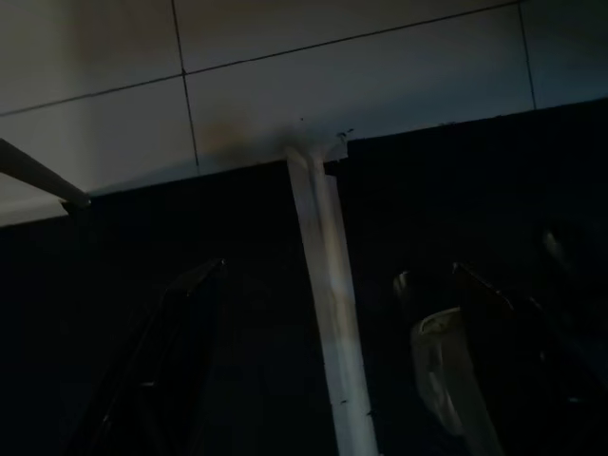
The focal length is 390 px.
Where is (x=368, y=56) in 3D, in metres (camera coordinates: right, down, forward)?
(0.097, -0.278, 0.630)

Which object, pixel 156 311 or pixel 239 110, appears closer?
pixel 156 311

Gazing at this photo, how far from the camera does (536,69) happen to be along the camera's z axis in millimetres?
604

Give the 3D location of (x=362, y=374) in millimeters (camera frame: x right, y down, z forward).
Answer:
(89, 243, 636)

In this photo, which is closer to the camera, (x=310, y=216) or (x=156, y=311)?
(x=156, y=311)

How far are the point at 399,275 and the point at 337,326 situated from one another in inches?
5.17

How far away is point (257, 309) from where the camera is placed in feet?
2.131

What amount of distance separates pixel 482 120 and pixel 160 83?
543 millimetres

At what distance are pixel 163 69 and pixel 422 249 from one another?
53.5 centimetres

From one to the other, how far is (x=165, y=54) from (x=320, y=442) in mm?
714

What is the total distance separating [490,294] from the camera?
93mm

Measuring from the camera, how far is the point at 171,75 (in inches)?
26.38

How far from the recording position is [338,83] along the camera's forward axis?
635 mm

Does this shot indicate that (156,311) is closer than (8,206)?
Yes

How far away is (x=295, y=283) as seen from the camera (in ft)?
2.109

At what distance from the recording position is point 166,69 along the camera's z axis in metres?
0.671

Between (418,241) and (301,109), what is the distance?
28.8cm

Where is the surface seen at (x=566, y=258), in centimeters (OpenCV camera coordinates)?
(39.0, 4.8, 58.3)

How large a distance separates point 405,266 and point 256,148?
0.312 m

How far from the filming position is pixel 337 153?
0.634 m

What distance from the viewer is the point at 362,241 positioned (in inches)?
24.79
